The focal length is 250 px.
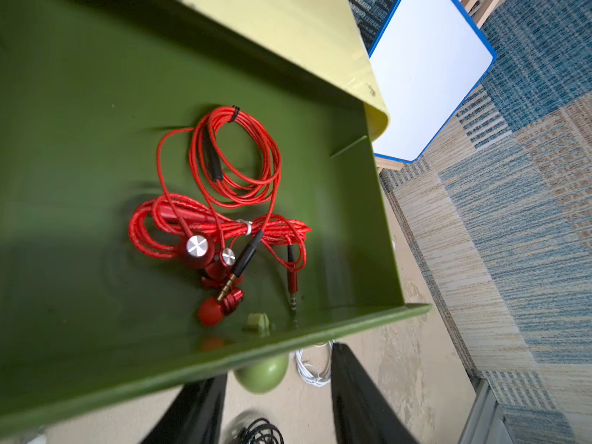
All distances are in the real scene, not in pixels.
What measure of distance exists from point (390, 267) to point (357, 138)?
85 mm

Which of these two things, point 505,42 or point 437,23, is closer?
point 437,23

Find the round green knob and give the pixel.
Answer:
(263,379)

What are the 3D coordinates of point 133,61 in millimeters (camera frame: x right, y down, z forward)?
(-76, -70, 110)

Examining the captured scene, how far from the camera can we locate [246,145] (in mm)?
148

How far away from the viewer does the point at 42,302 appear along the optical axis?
0.257 feet

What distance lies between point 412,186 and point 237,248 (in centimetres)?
61.5

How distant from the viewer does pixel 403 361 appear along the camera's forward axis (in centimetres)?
43.5

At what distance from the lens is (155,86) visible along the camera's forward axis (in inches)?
4.55

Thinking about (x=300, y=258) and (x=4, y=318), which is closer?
(x=4, y=318)

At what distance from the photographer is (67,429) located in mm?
173

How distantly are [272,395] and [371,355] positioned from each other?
0.182 metres

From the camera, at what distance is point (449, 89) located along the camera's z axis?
441 mm

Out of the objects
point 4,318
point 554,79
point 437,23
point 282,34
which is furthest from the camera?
point 554,79

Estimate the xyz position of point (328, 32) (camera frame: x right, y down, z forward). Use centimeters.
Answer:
(1.7, -9.6, 13.4)

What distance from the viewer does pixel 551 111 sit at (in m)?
0.454

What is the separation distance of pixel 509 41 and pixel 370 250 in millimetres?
573

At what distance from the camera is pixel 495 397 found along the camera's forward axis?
0.574m
